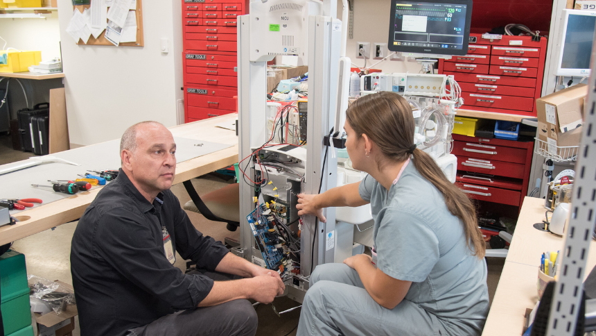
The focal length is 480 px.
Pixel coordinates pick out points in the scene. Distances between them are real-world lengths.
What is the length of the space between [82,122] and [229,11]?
2.43 metres

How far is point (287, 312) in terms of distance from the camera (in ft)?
7.78

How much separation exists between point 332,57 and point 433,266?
868mm

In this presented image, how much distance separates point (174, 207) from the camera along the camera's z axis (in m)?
1.82

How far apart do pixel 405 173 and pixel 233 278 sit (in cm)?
90

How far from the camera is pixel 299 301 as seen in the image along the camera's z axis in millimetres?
2172

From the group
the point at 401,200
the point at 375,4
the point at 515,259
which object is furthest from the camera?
the point at 375,4

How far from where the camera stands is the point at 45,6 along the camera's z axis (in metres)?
5.75

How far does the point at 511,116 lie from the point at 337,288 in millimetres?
2100

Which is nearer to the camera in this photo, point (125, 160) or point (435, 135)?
point (125, 160)

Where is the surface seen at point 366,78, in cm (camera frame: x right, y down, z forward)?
(34, -44, 238)

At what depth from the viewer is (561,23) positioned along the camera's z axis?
9.21 feet

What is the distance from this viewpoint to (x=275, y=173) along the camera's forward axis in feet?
6.58

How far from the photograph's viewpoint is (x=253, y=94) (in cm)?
203

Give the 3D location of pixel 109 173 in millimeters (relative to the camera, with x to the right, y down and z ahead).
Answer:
(-794, 23, 2089)

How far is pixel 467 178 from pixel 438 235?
7.19 ft

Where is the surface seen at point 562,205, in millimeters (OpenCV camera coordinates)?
(939, 134, 1676)

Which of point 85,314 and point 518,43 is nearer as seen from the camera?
point 85,314

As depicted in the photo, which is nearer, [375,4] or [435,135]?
[435,135]

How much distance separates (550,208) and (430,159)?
0.84m

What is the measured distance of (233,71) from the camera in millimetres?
4237

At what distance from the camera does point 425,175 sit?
135 cm

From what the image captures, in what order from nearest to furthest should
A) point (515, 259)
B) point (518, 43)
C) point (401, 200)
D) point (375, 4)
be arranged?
point (401, 200) < point (515, 259) < point (518, 43) < point (375, 4)
